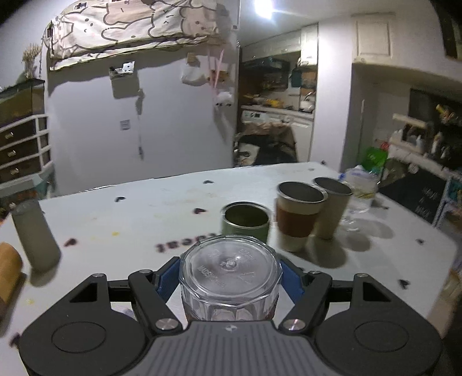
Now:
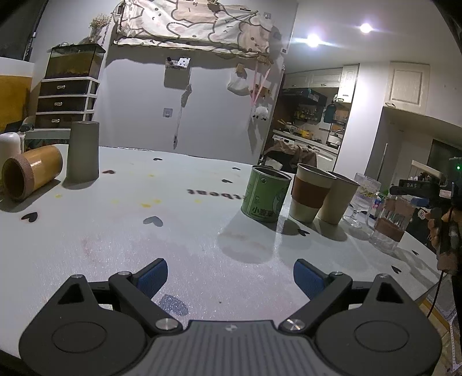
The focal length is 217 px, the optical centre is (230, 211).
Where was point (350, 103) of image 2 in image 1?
[316, 65]
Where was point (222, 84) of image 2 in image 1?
[176, 79]
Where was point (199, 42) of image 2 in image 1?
[140, 42]
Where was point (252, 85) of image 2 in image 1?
[207, 71]
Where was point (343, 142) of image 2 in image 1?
[316, 107]
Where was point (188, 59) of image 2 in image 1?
[132, 63]
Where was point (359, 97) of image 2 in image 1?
[325, 59]
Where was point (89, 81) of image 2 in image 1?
[35, 119]
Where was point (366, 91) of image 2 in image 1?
[330, 50]
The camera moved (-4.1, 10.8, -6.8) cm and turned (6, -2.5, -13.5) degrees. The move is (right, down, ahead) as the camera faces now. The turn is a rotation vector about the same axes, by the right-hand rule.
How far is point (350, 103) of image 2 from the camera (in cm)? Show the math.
In image 1: (316, 65)
Lens distortion: too large to triangulate
Depth ≈ 178.4 cm
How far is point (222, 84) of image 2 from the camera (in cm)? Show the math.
In image 1: (176, 79)
Lens distortion: too large to triangulate
Depth ≈ 113.0 cm
